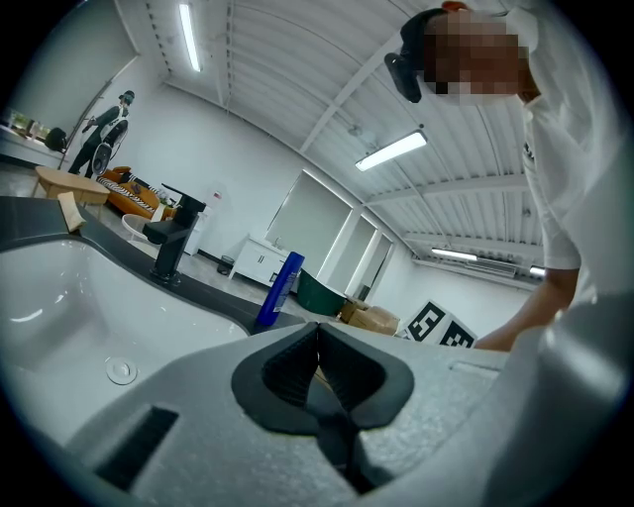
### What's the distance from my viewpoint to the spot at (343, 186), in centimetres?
About 351.7 cm

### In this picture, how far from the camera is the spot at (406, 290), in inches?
About 189.9 in

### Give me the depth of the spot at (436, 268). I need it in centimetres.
About 424.5 cm

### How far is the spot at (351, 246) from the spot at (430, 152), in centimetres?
About 272.1 cm

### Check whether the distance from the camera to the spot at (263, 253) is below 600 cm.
Yes

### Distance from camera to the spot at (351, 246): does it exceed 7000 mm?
No

